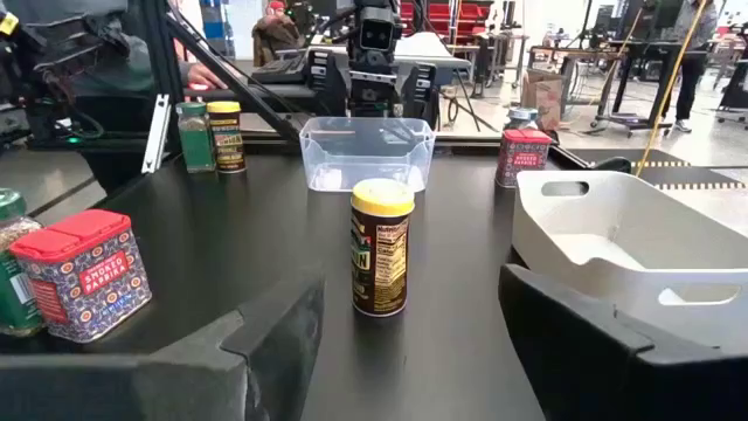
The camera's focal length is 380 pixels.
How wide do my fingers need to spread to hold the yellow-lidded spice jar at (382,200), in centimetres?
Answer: 4.5 cm
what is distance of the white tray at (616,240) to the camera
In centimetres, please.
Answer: 44.9 cm
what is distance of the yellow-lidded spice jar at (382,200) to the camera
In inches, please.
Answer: 11.3 in
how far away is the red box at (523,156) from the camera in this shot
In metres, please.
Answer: 0.584 m
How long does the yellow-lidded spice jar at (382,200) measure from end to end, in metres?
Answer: 0.118 m
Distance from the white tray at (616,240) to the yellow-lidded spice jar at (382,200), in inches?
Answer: 12.9 in
